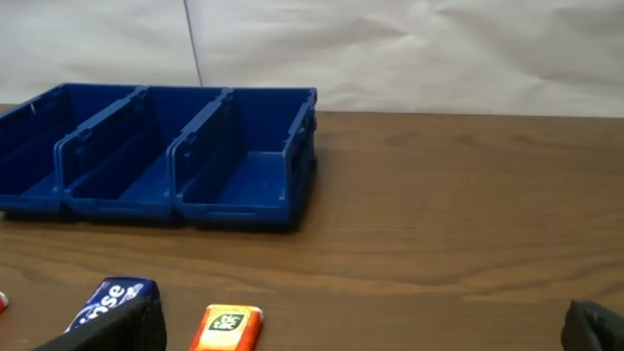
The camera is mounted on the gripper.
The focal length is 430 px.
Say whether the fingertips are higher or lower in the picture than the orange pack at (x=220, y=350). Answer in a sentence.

In the picture, the fingertips appear higher than the orange pack at (x=220, y=350).

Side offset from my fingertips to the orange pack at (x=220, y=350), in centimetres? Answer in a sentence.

The side-to-side move that centers the gripper on the orange pack at (x=220, y=350) is 9.4 cm left.

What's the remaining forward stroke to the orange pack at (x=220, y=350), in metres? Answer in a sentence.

Projected onto the approach axis, the distance from the fingertips to the orange pack at (x=220, y=350) comes to 0.078 m.

